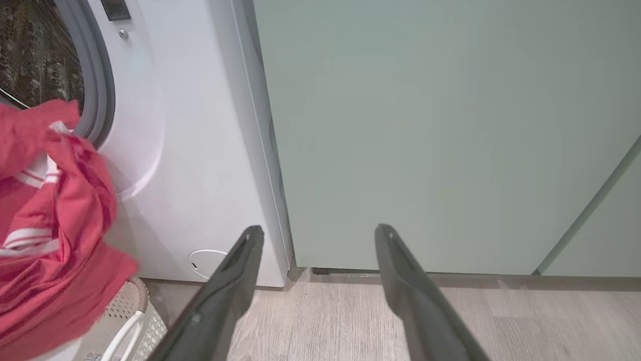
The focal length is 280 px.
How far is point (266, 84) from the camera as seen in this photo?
324 millimetres

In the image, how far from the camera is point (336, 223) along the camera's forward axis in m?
0.421

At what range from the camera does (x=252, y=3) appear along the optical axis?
270 mm

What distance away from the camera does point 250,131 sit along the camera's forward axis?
13.12 inches

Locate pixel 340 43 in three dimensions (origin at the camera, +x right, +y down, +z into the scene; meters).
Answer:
(0.019, -0.127, 0.274)

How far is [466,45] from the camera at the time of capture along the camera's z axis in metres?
0.267

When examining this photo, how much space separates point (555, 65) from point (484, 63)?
2.69 inches

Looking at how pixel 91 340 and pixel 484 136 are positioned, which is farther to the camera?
pixel 91 340

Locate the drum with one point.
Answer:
[11,47]

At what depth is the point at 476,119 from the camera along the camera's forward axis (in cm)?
30.8

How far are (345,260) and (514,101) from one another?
33.0 cm

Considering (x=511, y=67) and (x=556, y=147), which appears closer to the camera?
(x=511, y=67)

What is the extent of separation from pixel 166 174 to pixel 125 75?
123 mm

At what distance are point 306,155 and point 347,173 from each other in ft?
0.189

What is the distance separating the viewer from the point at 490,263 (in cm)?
45.8

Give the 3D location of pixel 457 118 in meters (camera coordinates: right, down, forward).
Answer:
(0.149, -0.067, 0.310)

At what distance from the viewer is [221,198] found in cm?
39.0

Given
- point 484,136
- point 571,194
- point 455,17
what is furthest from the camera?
point 571,194
